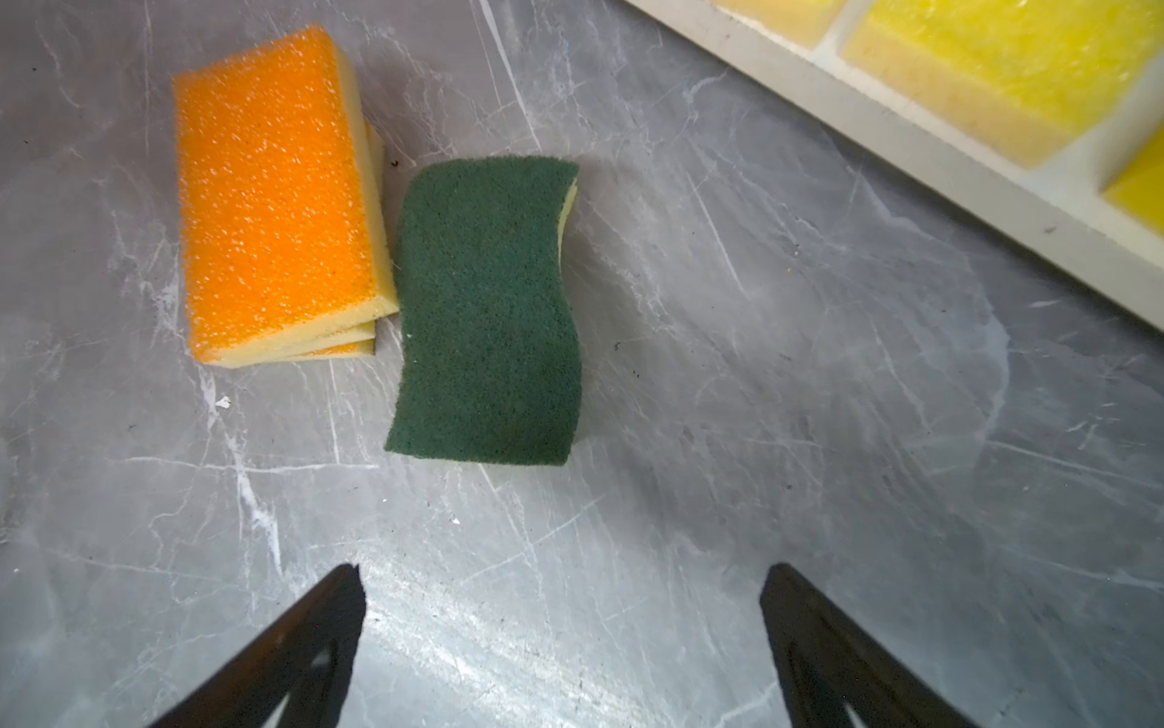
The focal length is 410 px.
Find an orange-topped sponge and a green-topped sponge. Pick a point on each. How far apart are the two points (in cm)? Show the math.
Orange-topped sponge: pixel (288, 269), depth ≈ 14.7 cm
Green-topped sponge: pixel (491, 380), depth ≈ 14.5 cm
Gap in the image plane ≈ 8.2 cm
Depth gap = 14.7 − 14.5 = 0.2 cm
Total distance = √(gap in the image plane² + depth gap²) = √(8.2² + 0.2²) = 8.2 cm
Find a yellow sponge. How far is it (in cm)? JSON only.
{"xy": [1020, 69], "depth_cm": 11.4}
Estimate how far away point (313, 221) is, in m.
0.150
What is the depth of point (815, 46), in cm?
14.1
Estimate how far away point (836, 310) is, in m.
0.189
